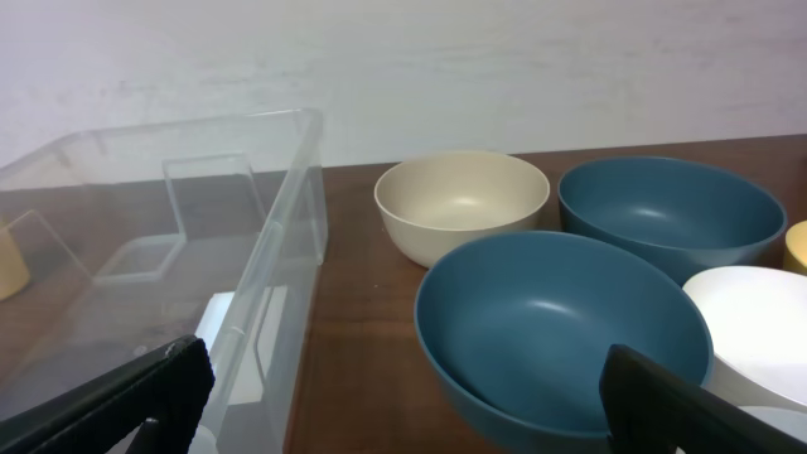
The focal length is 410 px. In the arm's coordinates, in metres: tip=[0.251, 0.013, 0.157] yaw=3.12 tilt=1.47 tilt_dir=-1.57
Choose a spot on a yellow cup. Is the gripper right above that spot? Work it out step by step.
Yellow cup: at (797, 240)
Where the gripper would land: below the picture
Offset right in the picture ≈ 0.297 m
Offset up in the picture ≈ 0.212 m
Picture right, in the arm's axes = (cos(yaw), sin(yaw)) = (cos(3.12), sin(3.12)) = (-1.000, 0.022)
Picture up, in the arm's axes = (-sin(yaw), cos(yaw)) = (-0.022, -1.000)
Move = offset right · picture right + offset up · picture up = 0.297 · (-1.000, 0.022) + 0.212 · (-0.022, -1.000) = (-0.302, -0.205) m
New position = tip + move = (0.251, 0.013) + (-0.302, -0.205) = (-0.051, -0.192) m
Distance to move = √((-0.302)² + (-0.205)²) = 0.365 m
Lined up (within 0.02 m)? 0.365 ≥ 0.02, so no
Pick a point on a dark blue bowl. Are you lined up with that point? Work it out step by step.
Dark blue bowl: at (676, 209)
Where the gripper would land: below the picture
Offset right in the picture ≈ 0.256 m
Offset up in the picture ≈ 0.299 m
Picture right, in the arm's axes = (cos(yaw), sin(yaw)) = (cos(3.12), sin(3.12)) = (-1.000, 0.022)
Picture up, in the arm's axes = (-sin(yaw), cos(yaw)) = (-0.022, -1.000)
Move = offset right · picture right + offset up · picture up = 0.256 · (-1.000, 0.022) + 0.299 · (-0.022, -1.000) = (-0.263, -0.293) m
New position = tip + move = (0.251, 0.013) + (-0.263, -0.293) = (-0.012, -0.280) m
Distance to move = √((-0.263)² + (-0.293)²) = 0.394 m
Lined up (within 0.02 m)? 0.394 ≥ 0.02, so no
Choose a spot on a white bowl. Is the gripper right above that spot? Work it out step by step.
White bowl: at (455, 196)
Where the gripper would land: below the picture
Offset right in the picture ≈ 0.041 m
Offset up in the picture ≈ 0.364 m
Picture right, in the arm's axes = (cos(yaw), sin(yaw)) = (cos(3.12), sin(3.12)) = (-1.000, 0.022)
Picture up, in the arm's axes = (-sin(yaw), cos(yaw)) = (-0.022, -1.000)
Move = offset right · picture right + offset up · picture up = 0.041 · (-1.000, 0.022) + 0.364 · (-0.022, -1.000) = (-0.049, -0.363) m
New position = tip + move = (0.251, 0.013) + (-0.049, -0.363) = (0.202, -0.350) m
Distance to move = √((-0.049)² + (-0.363)²) = 0.366 m
Lined up (within 0.02 m)? 0.366 ≥ 0.02, so no
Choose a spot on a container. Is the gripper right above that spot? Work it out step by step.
Container: at (164, 215)
Where the gripper would land: below the picture
Offset right in the picture ≈ -0.279 m
Offset up in the picture ≈ 0.324 m
Picture right, in the arm's axes = (cos(yaw), sin(yaw)) = (cos(3.12), sin(3.12)) = (-1.000, 0.022)
Picture up, in the arm's axes = (-sin(yaw), cos(yaw)) = (-0.022, -1.000)
Move = offset right · picture right + offset up · picture up = -0.279 · (-1.000, 0.022) + 0.324 · (-0.022, -1.000) = (0.272, -0.330) m
New position = tip + move = (0.251, 0.013) + (0.272, -0.330) = (0.523, -0.317) m
Distance to move = √(0.272² + (-0.330)²) = 0.428 m
Lined up (within 0.02 m)? 0.428 ≥ 0.02, so no
